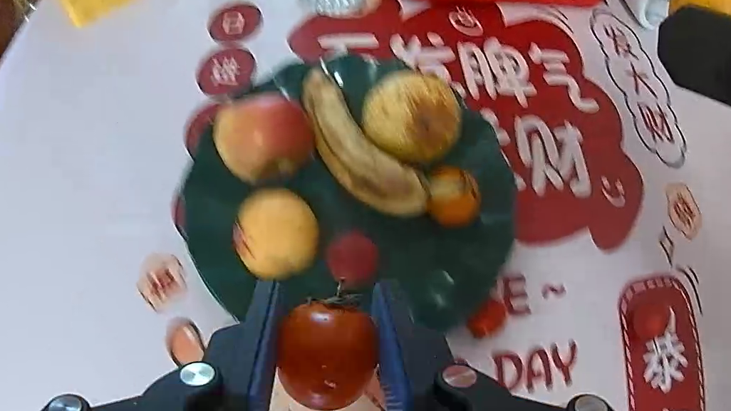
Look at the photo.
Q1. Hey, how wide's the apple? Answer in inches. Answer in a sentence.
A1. The physical width of the apple comes out to 2.6 in.

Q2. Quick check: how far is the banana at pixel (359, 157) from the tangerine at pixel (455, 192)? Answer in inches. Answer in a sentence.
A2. Measured in 3D, the distance from the banana to the tangerine is 2.7 in.

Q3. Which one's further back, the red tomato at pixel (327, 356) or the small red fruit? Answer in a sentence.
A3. Looking at the red tomato at pixel (327, 356) and the small red fruit, the one further back is the small red fruit.

